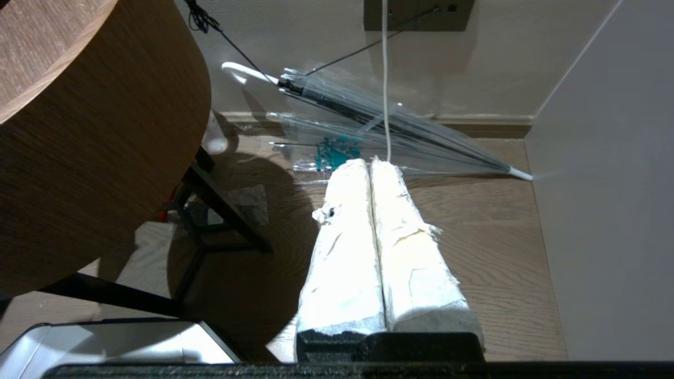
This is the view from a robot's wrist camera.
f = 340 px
### From the camera, how far is the spot at pixel (x=572, y=76) (cm)? Round it.
63 cm

### From the camera, how far is the spot at pixel (x=552, y=102) (cm)? Round it.
69 cm

### From the camera, how far is the spot at pixel (x=344, y=60) (cm)? Round it.
65 cm

### From the camera, how far is the spot at pixel (x=97, y=138) (cm)? Round it.
25 cm

### From the camera, how far is the spot at pixel (x=385, y=29) (cm)? Round it.
58 cm

### From the camera, how far is the spot at pixel (x=37, y=23) (cm)? Round it.
24 cm

### Could you estimate how far the spot at pixel (x=568, y=168) is from the camera (cm)? Round it.
63 cm

